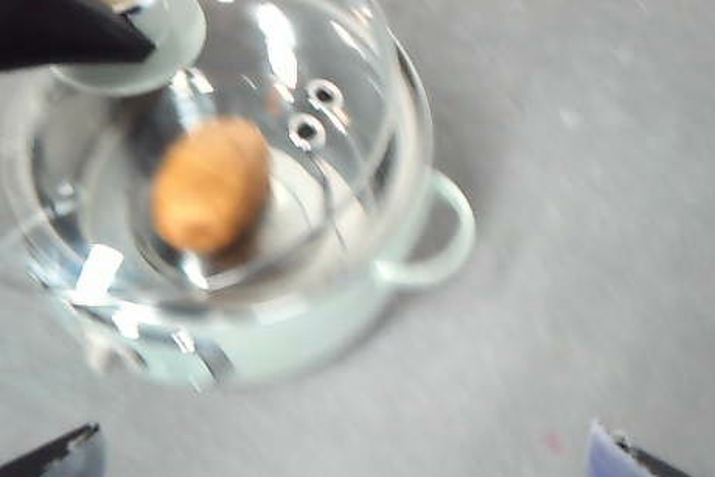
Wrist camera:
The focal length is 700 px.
After the wrist spins the camera 180 degrees about its viewing axis, where does the orange-brown potato appear, right or left?
right
If a scanner swept across the photo starting from its left edge, which would it reach first, the orange-brown potato or the lid?
the orange-brown potato
If the image is read out row by row starting from the top, is the orange-brown potato reached after the lid?
yes
